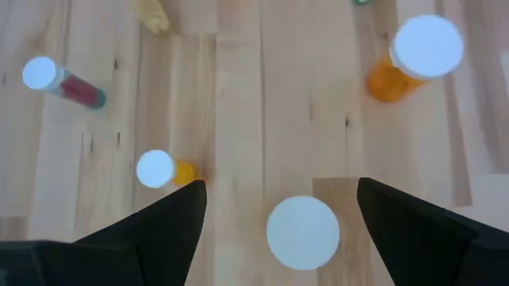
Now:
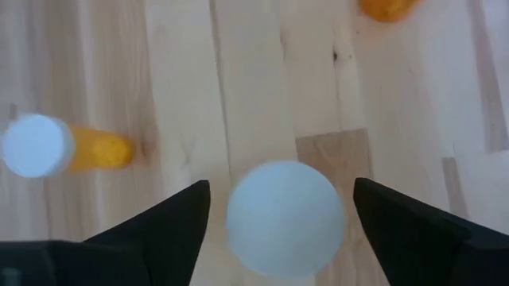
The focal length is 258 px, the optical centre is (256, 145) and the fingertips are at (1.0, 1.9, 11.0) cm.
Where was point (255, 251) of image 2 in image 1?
[285, 250]
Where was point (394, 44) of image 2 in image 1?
[390, 118]
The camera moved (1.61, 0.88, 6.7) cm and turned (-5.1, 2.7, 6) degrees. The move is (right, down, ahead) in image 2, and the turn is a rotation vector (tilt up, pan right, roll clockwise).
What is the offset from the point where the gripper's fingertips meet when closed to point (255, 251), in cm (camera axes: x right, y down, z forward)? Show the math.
Match in image 1: (285, 250)
Lens distortion: small
With the camera's turn undone = (285, 250) rotated by (5.1, -2.7, -6) degrees = (281, 221)
Disparity in y = 221 - 251 = -30 px
Pixels from centre = 221 - 145 = 76 px
Depth = (focal length * move down - pixels from centre * move ahead) / disparity = (258 * 0.88 - 76 * 6.7) / (-30) = (227.04 - 509.2) / (-30) = -282.16 / (-30) = 9.4 cm
Right of the camera = (x - centre x) * depth / focal length = (255 - 256) * 9.4 / 258 = 0.0 cm
Down from the camera = (y - centre y) * depth / focal length = (251 - 145) * 9.4 / 258 = 3.9 cm
Offset = (right, down, depth) - fingertips = (0.0, 3.9, 9.4) - (1.0, 1.9, 11.0) = (-1.0, 2.0, -1.6) cm
If I closed now, would that point be between the fingertips? maybe
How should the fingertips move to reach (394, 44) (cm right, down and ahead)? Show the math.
Match in image 1: (390, 118)
Lens distortion: small
With the camera's turn undone = (390, 118) rotated by (5.1, -2.7, -6) degrees = (372, 82)
Disparity in y = 82 - 44 = 38 px
Pixels from centre = 82 - 145 = -63 px
Depth = (focal length * move down - pixels from centre * move ahead) / disparity = (258 * 0.88 - (-63) * 6.7) / 38 = (227.04 - (-422.1)) / 38 = 649.14 / 38 = 17.1 cm
Right of the camera = (x - centre x) * depth / focal length = (394 - 256) * 17.1 / 258 = 9.1 cm
Down from the camera = (y - centre y) * depth / focal length = (44 - 145) * 17.1 / 258 = -6.7 cm
Offset = (right, down, depth) - fingertips = (9.1, -6.7, 17.1) - (1.0, 1.9, 11.0) = (8.1, -8.6, 6.1) cm
If I closed now, would that point be between the fingertips? no
